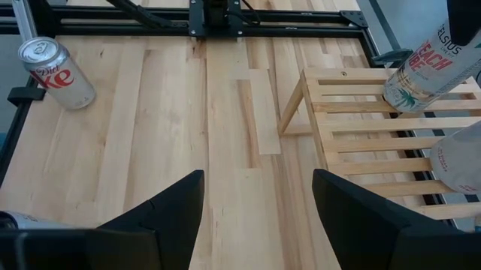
If the robot pushed the silver-and-red can located at (50, 66) sideways toward the white can located at (443, 63), would it push to the right or left, as seen by the camera? -> right
After a horizontal flip of the picture, would the white can located at (443, 63) sit further to the right or left than the silver-and-red can located at (50, 66)? -> left
Moving at the same steady speed straight from the camera, which could the gripper reach last, the silver-and-red can located at (50, 66) or the white can located at (443, 63)? -> the silver-and-red can
